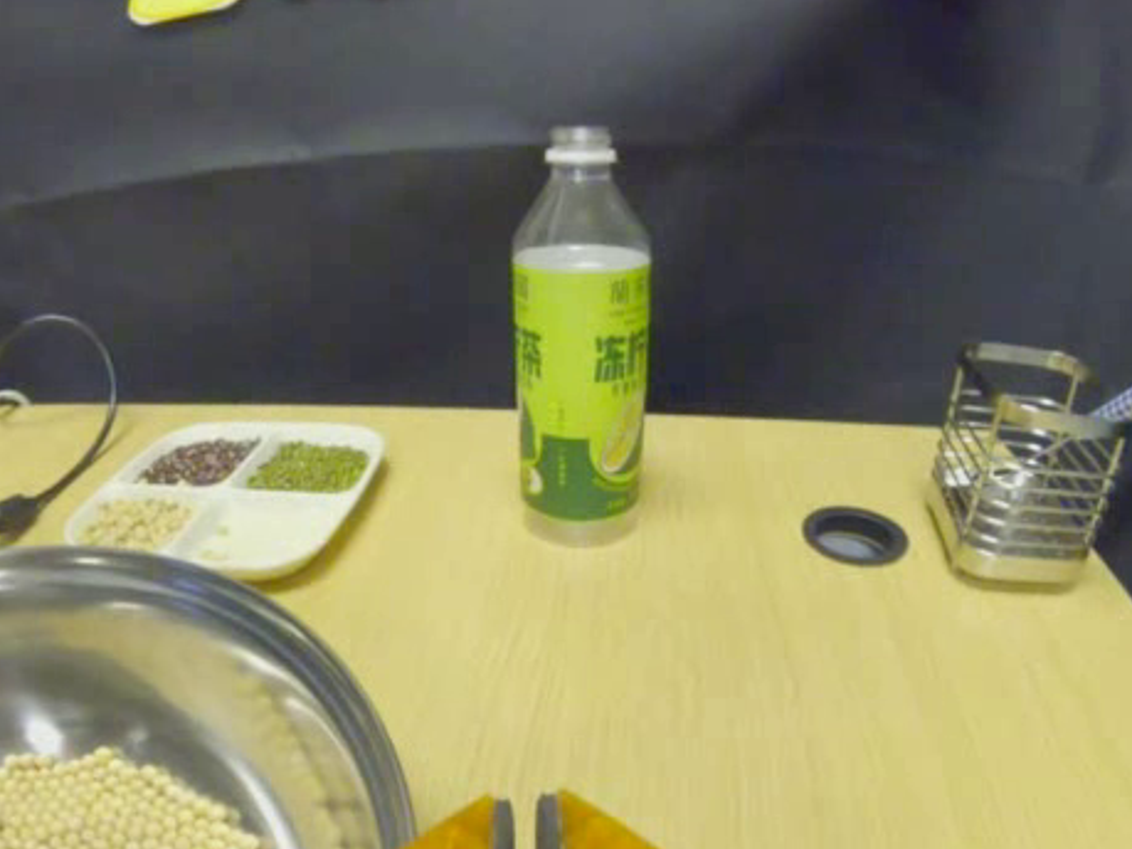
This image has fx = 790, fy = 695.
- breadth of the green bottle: 2.2 in
